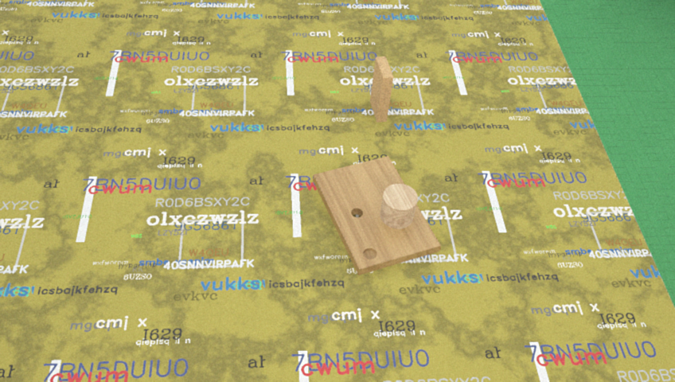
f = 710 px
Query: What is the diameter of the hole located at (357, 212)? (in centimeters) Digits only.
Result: 1.0
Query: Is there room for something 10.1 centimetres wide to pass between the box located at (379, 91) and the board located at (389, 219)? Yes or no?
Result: No.
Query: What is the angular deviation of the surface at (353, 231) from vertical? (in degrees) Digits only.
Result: 90
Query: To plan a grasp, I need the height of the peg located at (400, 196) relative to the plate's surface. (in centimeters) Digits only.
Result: 2.3
